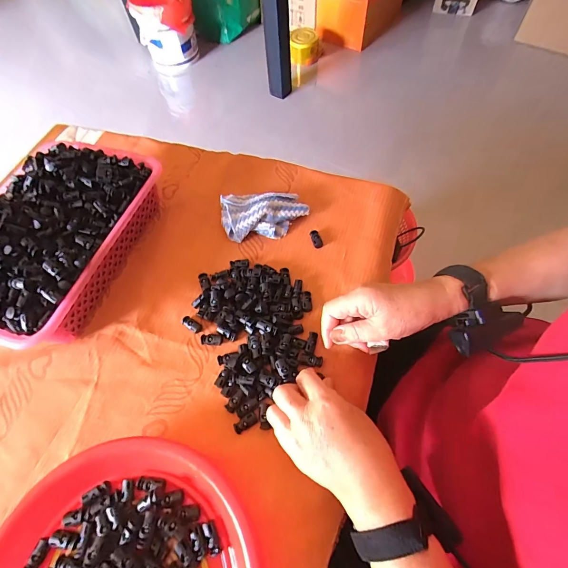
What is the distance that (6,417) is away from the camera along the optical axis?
0.400 metres

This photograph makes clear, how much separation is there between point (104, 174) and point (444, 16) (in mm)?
2162

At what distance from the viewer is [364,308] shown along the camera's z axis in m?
0.353

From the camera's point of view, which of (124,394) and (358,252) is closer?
(124,394)

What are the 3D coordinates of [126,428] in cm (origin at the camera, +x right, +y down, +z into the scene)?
(-18.1, 16.7, 38.5)

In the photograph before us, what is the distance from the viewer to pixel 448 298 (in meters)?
0.347

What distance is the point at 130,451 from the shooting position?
33.9cm

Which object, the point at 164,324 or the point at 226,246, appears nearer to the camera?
the point at 164,324

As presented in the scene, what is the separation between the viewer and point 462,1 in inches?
69.43

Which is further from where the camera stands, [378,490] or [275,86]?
[275,86]

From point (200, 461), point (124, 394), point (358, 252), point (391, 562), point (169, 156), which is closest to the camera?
point (391, 562)

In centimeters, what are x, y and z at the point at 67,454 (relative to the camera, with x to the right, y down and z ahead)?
(-24.2, 19.0, 37.3)

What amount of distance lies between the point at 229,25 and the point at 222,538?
79.73 inches

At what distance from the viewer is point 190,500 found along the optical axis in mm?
332

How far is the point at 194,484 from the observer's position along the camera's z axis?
1.096 ft

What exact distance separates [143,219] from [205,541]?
411mm

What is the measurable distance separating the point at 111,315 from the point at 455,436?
0.441 meters

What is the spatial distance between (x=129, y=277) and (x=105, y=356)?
11.5 cm

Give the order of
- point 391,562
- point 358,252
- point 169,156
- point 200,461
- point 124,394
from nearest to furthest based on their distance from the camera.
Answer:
point 391,562 < point 200,461 < point 124,394 < point 358,252 < point 169,156

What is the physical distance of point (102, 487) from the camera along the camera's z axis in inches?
13.27

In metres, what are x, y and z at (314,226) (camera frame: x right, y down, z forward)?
(0.046, -0.087, 0.503)

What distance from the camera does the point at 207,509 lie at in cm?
32.7

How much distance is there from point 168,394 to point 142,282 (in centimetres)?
16.4
